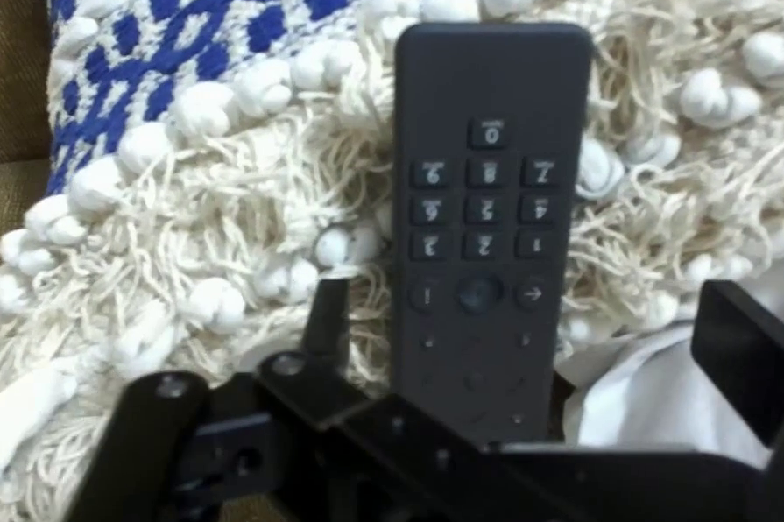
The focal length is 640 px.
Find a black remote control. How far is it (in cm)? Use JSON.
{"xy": [491, 77], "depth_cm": 14.5}
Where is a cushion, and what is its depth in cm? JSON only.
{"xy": [764, 20], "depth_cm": 16.8}
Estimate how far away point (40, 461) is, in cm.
18.8
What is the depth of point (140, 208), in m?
0.18
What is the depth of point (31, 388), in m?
0.18
